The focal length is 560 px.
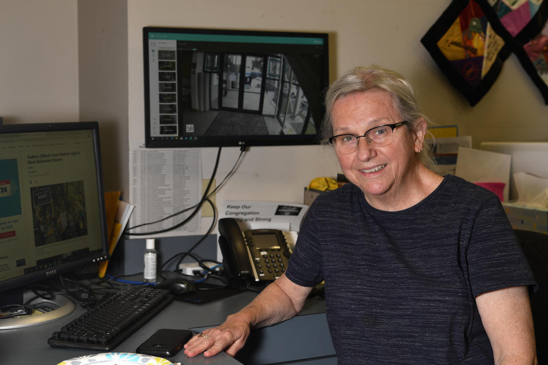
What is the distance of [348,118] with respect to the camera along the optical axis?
1.36 meters

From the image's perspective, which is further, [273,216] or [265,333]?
[273,216]

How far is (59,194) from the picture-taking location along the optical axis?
1.55 metres

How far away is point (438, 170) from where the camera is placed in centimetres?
151

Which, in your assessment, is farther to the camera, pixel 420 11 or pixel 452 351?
pixel 420 11

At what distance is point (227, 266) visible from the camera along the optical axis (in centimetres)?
183

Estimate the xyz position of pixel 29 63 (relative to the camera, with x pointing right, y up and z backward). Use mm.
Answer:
(-947, 464, -2174)

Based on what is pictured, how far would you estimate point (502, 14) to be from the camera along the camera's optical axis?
2.55 m

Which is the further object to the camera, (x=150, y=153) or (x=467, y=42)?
(x=467, y=42)

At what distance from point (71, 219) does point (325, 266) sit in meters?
0.74

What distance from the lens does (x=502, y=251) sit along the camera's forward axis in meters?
1.22

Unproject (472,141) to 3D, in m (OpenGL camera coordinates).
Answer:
(0.91, 0.19, -2.55)

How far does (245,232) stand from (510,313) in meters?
0.97

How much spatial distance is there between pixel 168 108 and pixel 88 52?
1.64ft

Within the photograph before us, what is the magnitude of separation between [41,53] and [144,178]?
706mm

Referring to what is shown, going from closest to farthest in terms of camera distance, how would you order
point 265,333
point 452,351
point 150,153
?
point 452,351, point 265,333, point 150,153

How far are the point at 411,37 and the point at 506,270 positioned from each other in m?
1.37

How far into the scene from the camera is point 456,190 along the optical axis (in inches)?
53.1

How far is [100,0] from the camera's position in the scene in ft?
6.67

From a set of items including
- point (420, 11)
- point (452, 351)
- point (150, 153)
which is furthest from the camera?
point (420, 11)

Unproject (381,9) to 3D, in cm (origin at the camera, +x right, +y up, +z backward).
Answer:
(43, 69, -224)

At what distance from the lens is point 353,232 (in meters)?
1.42

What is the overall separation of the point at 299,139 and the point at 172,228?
0.57 meters
